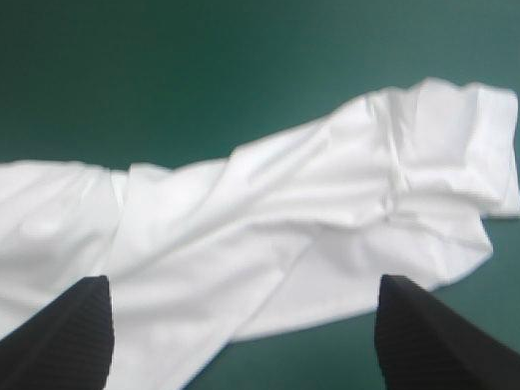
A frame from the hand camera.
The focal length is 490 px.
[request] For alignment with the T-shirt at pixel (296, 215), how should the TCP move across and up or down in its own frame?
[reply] right by 0.041 meters and down by 0.070 meters
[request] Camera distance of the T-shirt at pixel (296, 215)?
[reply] 0.341 meters
